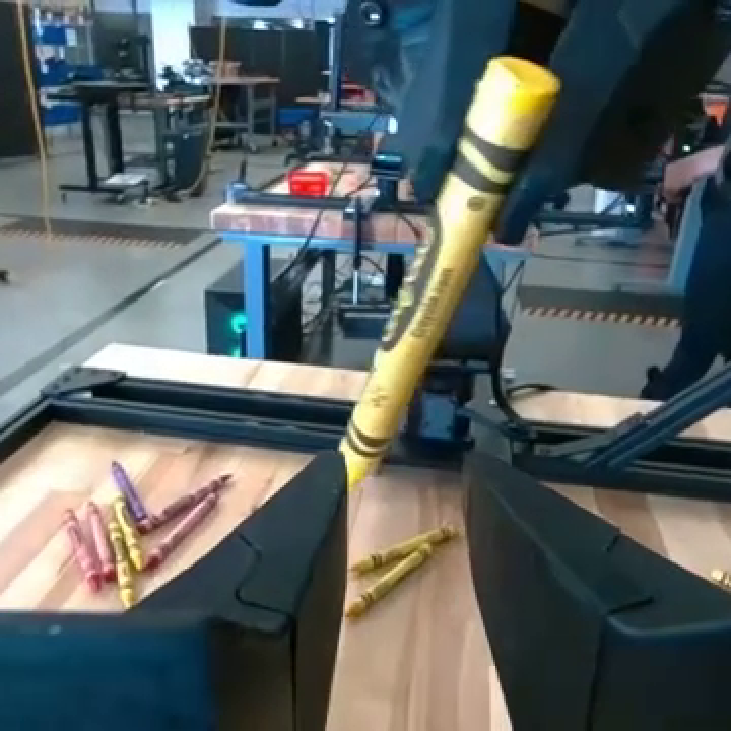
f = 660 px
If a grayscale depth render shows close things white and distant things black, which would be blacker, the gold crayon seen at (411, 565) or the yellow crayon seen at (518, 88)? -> the gold crayon
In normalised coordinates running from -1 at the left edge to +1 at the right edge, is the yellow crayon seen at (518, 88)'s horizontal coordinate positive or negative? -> positive
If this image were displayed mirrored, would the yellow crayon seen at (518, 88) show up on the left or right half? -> left
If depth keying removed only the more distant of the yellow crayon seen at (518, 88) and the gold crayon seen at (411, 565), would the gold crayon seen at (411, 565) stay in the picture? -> no
